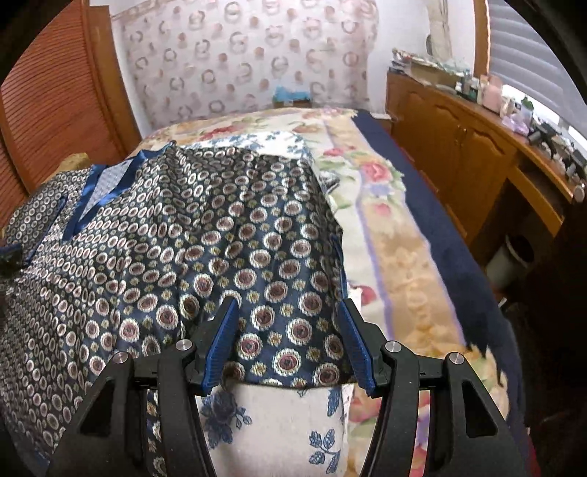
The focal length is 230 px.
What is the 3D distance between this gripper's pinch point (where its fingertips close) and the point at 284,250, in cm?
4.9

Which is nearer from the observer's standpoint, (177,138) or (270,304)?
(270,304)

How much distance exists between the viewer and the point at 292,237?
0.175m

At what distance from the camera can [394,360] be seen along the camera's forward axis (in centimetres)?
6.5

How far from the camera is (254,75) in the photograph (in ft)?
5.069

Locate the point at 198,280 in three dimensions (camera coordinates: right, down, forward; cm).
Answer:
(-6.2, 2.6, 14.8)

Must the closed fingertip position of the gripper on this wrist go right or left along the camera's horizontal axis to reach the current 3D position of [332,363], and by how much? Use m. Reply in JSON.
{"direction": "right", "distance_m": 0.025}

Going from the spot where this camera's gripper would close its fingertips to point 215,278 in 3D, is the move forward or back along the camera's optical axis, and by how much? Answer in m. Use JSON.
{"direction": "forward", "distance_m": 0.022}

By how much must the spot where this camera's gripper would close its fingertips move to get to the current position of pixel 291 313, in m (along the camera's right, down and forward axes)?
(0.001, 0.007, 0.005)

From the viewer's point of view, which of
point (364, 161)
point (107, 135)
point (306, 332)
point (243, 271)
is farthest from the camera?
point (107, 135)

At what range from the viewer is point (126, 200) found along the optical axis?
246mm

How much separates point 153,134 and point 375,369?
1.651 meters

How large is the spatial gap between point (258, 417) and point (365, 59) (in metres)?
2.206

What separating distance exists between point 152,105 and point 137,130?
32.7cm

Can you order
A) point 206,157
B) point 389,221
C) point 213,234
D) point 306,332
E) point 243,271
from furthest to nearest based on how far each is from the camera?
point 389,221 → point 206,157 → point 213,234 → point 243,271 → point 306,332

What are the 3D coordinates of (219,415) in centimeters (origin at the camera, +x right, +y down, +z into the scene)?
(-3.8, 9.6, 9.5)

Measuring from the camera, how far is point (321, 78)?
5.086ft

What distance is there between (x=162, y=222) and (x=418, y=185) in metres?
0.748

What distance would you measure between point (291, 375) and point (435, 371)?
3.02 inches

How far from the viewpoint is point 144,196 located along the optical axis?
235 mm

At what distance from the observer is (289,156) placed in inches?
10.61

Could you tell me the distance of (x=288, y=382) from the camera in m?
0.107

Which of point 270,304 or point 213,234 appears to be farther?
point 213,234

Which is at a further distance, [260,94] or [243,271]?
[260,94]

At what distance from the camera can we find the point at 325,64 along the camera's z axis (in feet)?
4.760

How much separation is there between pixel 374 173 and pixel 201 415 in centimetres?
76.3

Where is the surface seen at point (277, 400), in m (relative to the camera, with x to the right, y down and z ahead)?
(-0.005, 0.085, 0.102)
